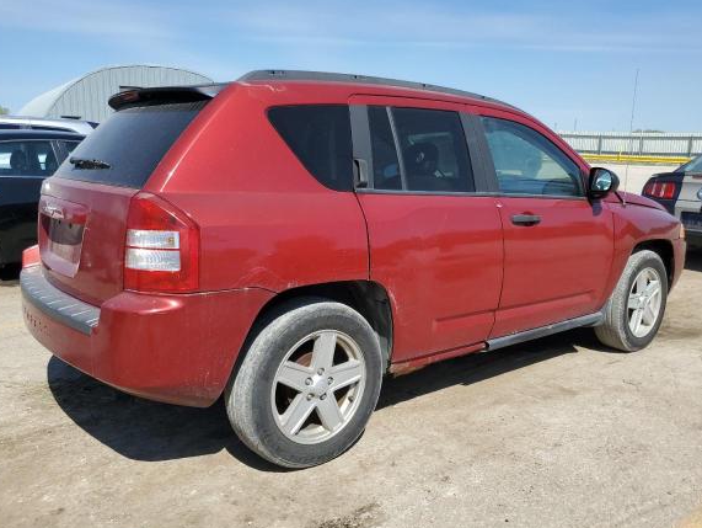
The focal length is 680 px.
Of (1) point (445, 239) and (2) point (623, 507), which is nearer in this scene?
(2) point (623, 507)

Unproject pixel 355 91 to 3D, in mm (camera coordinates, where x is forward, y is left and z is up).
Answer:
(3384, -25, 856)

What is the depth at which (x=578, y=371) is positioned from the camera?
4639mm

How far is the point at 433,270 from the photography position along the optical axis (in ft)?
11.3

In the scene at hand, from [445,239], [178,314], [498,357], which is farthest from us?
[498,357]

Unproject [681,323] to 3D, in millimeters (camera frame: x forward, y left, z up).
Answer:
(5958, -2912, -519)

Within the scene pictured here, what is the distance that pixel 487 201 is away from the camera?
12.4 ft

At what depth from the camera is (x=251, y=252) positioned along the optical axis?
2.80 meters

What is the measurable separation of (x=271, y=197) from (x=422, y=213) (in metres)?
0.86

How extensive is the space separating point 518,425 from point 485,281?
2.66ft

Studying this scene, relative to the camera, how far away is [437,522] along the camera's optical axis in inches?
109

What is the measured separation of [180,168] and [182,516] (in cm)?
142

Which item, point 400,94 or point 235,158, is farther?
point 400,94

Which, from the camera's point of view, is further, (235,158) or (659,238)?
(659,238)

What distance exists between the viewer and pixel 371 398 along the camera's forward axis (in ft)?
11.0

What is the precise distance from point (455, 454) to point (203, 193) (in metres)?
1.76

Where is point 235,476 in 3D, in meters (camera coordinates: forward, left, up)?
(3.11, 0.53, -0.97)

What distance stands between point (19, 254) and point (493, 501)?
591cm

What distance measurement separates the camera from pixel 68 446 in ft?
11.1

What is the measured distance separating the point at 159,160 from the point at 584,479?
238cm

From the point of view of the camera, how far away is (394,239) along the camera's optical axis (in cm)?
328

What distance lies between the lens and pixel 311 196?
10.00 feet

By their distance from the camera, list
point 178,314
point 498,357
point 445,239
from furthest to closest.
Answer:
1. point 498,357
2. point 445,239
3. point 178,314
